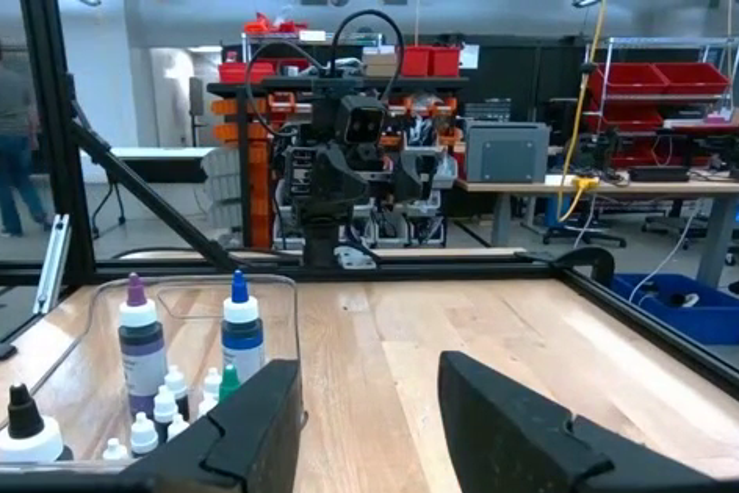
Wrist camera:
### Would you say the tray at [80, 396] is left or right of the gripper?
Left

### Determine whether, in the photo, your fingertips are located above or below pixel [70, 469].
Above

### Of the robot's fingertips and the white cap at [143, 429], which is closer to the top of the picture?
The robot's fingertips

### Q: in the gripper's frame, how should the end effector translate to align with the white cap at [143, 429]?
Left: 0.134 meters / down: 0.161 meters

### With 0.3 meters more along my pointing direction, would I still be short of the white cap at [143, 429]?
No

